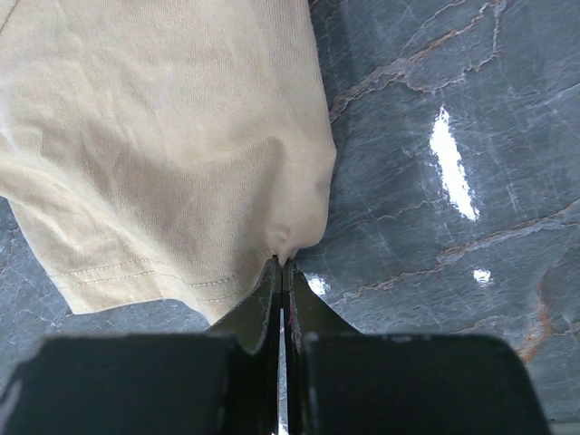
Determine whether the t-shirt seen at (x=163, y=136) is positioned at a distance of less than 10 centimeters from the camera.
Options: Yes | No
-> No
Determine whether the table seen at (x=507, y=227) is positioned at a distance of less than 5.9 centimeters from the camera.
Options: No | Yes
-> No
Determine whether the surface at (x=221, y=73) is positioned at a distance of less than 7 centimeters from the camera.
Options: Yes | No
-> No
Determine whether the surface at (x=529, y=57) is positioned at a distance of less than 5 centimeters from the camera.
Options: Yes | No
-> No
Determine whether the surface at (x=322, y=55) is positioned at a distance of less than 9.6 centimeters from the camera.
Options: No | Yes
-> No
